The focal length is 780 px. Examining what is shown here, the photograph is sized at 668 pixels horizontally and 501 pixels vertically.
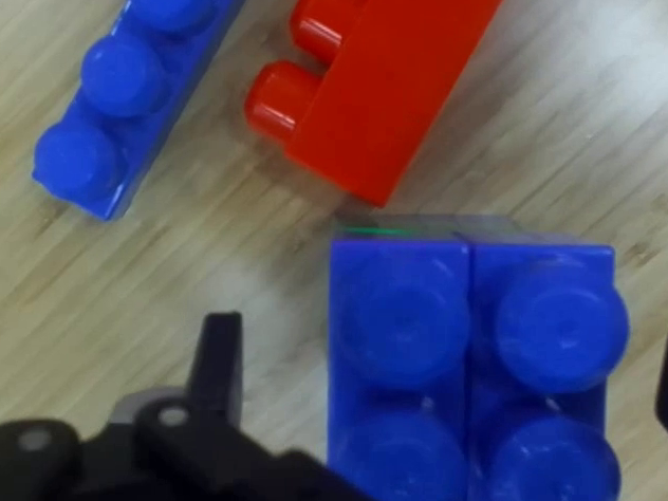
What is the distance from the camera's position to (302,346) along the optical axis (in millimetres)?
294

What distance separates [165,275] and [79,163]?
0.195 ft

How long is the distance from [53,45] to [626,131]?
8.35 inches

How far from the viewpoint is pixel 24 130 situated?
0.938ft

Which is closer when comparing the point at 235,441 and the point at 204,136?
the point at 235,441

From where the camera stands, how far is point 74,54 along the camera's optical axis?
0.930 ft

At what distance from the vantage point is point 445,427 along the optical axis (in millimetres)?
164

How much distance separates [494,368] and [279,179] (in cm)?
14.1

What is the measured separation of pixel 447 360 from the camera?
159 mm

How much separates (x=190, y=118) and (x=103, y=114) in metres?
0.037

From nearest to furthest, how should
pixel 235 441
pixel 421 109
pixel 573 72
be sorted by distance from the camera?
pixel 235 441, pixel 421 109, pixel 573 72

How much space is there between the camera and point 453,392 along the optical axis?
0.168m

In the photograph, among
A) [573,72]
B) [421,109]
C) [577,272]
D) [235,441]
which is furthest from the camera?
[573,72]

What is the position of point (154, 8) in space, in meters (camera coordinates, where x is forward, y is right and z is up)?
(0.245, -0.057, 0.077)

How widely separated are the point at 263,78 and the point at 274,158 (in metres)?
0.036

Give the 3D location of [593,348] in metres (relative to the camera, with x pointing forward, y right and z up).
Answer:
(0.155, 0.051, -0.019)

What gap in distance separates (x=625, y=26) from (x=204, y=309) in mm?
185

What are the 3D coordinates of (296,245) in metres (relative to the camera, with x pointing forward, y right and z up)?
(0.290, -0.014, 0.002)

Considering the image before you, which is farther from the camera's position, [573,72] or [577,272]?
[573,72]

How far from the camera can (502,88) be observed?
0.933ft

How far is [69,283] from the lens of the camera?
0.956ft

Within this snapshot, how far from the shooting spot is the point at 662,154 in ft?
0.942

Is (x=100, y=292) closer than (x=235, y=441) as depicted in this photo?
No
